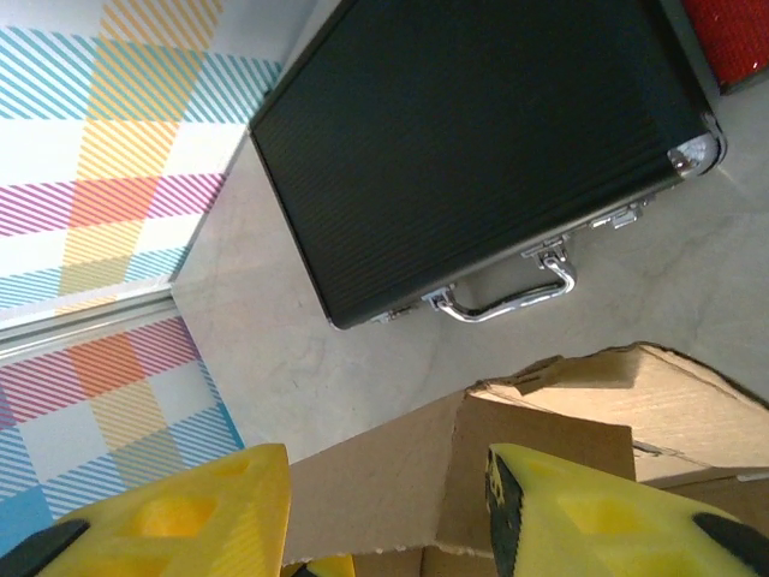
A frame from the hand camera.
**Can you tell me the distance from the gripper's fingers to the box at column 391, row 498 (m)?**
~0.025 m

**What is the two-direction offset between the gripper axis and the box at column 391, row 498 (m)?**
right: 0.001 m; down: 0.022 m

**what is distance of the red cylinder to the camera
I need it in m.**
~0.205 m

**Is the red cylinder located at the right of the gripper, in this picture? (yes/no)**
yes

